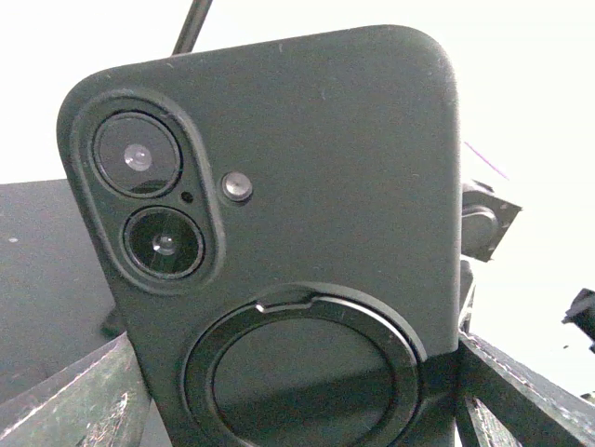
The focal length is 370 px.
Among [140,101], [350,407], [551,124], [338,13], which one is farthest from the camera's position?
[338,13]

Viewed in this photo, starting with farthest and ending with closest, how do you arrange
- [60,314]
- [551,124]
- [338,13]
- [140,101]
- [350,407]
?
[338,13]
[551,124]
[60,314]
[350,407]
[140,101]

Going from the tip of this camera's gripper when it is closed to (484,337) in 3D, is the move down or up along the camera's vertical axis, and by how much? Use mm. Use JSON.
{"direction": "down", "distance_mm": 190}

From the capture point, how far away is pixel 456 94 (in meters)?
0.072

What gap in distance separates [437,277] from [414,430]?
42 mm

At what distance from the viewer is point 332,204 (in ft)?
0.257

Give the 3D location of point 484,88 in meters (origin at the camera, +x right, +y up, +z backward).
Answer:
(0.322, 0.237, -0.627)

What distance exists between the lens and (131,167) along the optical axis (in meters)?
0.076

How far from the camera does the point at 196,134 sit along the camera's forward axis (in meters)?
0.074

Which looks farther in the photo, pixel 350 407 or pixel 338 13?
pixel 338 13

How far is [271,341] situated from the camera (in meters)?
0.088

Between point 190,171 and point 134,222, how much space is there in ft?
0.057

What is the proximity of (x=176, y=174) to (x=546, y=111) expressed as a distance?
28.02 inches

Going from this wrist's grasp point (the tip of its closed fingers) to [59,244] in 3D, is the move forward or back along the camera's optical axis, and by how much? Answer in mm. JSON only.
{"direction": "forward", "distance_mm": 485}

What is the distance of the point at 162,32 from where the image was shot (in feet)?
2.381

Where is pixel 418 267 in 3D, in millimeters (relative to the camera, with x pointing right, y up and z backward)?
(27, -9, -83)

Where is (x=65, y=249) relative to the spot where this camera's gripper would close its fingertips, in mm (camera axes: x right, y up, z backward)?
(-374, -4, -483)

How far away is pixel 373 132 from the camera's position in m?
0.074

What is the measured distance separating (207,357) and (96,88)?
64 mm

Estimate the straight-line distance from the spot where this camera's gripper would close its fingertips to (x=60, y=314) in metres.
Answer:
0.503

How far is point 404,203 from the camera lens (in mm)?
78

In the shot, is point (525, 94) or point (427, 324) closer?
point (427, 324)

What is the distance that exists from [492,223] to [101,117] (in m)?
0.304

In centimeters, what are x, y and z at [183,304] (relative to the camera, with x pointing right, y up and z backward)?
(-2.7, -1.8, -8.6)

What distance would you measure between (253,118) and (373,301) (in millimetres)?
48

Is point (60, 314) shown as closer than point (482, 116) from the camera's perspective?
Yes

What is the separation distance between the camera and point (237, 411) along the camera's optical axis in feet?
0.309
